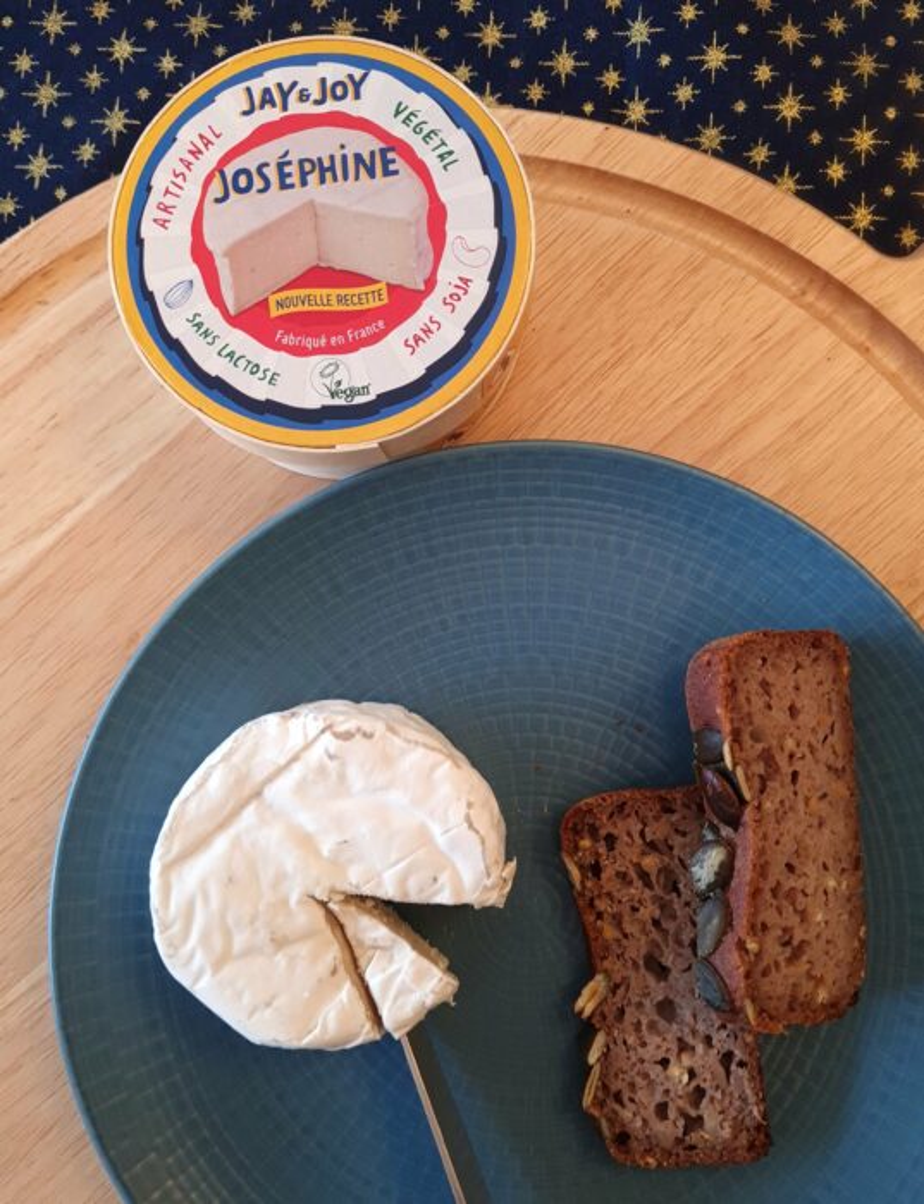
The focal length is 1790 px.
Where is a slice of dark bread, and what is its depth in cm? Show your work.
Position in the image: (783, 821)
Opposite edges: (766, 632), (800, 1020)
Apparent size = √((800 − 766)² + (1020 − 632)²) = 389 px
Real size ≈ 9.3 cm
Distance = focal length × real size / apparent size = 1790 × 9.3 / 389 = 42.8 cm
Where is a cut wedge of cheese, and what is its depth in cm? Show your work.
Position in the image: (319, 872)
Opposite edges: (205, 1003), (443, 738)
Apparent size = √((443 − 205)² + (1003 − 738)²) = 356 px
Real size ≈ 8.3 cm
Distance = focal length × real size / apparent size = 1790 × 8.3 / 356 = 41.7 cm
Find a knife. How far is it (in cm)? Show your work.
Position in the image: (444, 1120)
Opposite edges: (412, 1032), (474, 1203)
Apparent size = √((474 − 412)² + (1203 − 1032)²) = 182 px
Real size ≈ 4.4 cm
Distance = focal length × real size / apparent size = 1790 × 4.4 / 182 = 43.3 cm
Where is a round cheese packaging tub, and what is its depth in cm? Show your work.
Position in the image: (324, 251)
Opposite edges: (258, 49), (389, 458)
Apparent size = √((389 − 258)² + (458 − 49)²) = 429 px
Real size ≈ 9.6 cm
Distance = focal length × real size / apparent size = 1790 × 9.6 / 429 = 40.1 cm
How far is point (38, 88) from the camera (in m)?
0.504
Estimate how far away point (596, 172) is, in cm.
45.4
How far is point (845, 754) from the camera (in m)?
0.430
